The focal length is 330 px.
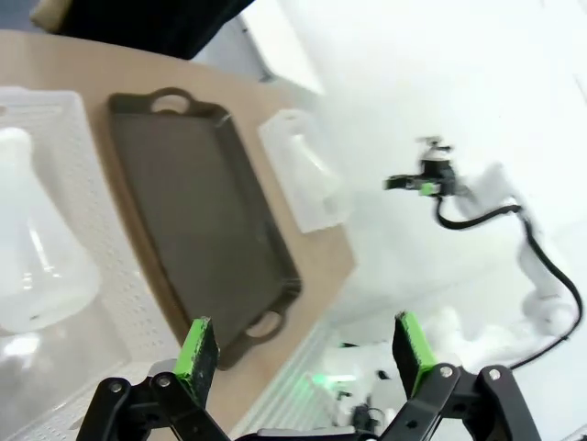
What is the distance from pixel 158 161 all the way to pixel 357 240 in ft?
4.829

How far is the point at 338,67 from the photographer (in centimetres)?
154.4

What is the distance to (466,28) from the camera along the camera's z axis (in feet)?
4.236

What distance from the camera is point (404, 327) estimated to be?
120mm

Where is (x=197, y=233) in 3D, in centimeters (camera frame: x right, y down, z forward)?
(-13.7, 1.2, 46.3)

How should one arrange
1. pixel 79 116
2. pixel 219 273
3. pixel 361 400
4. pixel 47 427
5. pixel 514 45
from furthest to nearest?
pixel 514 45, pixel 361 400, pixel 219 273, pixel 79 116, pixel 47 427

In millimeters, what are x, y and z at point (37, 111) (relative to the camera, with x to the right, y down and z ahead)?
(-247, -109, 239)

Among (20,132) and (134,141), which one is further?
(134,141)

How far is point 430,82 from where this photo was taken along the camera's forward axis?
143.8cm

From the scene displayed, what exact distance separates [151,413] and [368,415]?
120.3 centimetres

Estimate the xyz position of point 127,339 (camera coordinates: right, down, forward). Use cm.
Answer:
(-17.0, 11.7, 30.0)

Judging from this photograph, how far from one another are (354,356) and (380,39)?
1.428 m

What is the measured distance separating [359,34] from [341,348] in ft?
4.709

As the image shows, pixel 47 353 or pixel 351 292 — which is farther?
pixel 351 292

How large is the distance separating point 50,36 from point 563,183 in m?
2.059

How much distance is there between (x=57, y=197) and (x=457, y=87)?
5.468ft

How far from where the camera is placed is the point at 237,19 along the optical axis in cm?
92.5

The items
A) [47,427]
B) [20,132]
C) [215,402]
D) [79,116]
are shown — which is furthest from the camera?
[215,402]

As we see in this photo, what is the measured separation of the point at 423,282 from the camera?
1759 millimetres

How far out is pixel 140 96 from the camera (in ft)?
1.360

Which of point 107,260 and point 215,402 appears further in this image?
point 215,402

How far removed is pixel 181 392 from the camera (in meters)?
0.087

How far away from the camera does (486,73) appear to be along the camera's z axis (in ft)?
4.377
